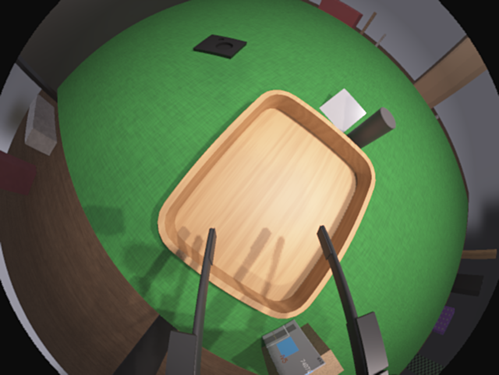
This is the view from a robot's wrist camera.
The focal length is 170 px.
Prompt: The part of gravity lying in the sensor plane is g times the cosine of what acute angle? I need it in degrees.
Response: approximately 78°

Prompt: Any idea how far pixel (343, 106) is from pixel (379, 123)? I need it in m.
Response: approximately 0.091 meters

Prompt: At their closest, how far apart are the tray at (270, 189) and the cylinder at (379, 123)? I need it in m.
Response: approximately 0.012 meters

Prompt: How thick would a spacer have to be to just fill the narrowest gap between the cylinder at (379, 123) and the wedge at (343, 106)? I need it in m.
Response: approximately 0.006 meters

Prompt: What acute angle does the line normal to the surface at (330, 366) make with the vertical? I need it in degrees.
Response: approximately 0°

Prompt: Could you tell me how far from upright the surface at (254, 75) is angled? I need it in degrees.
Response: approximately 90°

